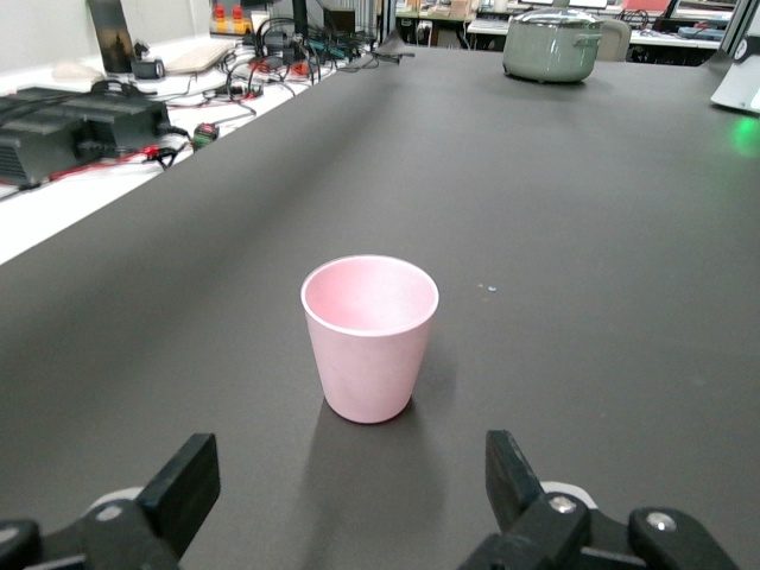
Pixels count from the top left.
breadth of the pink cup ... 6 centimetres.
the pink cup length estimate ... 10 centimetres.
